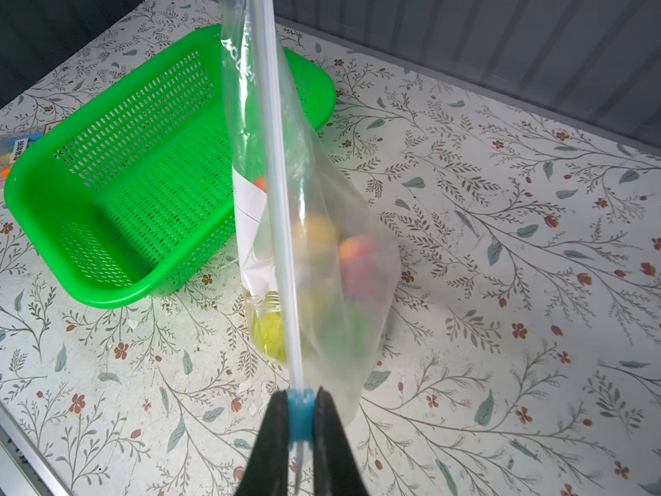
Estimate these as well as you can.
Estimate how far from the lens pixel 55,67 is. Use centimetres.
I'd say 57.1 cm.
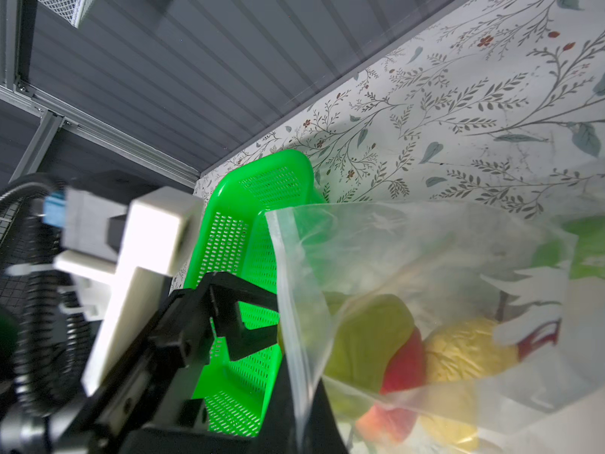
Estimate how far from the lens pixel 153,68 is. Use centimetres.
I'd say 52.9 cm.
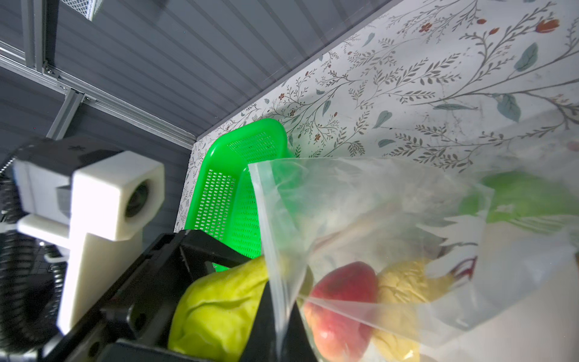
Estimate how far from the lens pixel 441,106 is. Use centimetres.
I'd say 26.3 cm.
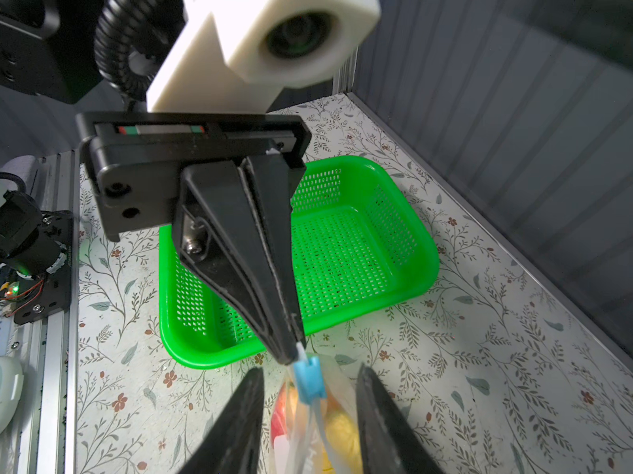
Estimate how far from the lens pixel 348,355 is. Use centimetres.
I'd say 39.3 cm.
